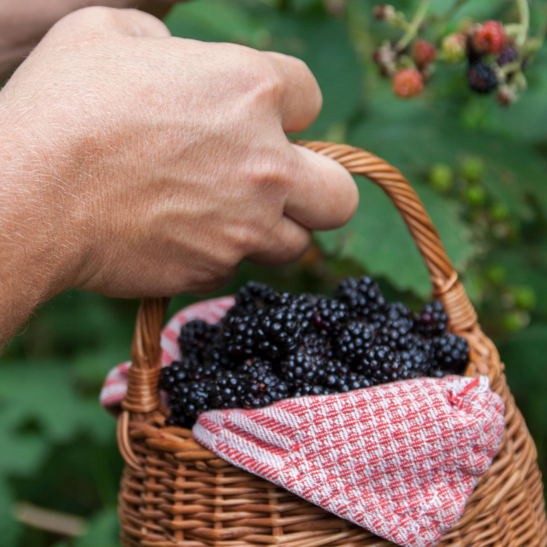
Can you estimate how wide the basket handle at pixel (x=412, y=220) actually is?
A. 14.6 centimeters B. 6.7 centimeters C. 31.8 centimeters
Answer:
A.
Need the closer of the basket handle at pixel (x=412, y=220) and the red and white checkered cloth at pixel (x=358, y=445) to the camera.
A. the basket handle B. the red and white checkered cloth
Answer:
B.
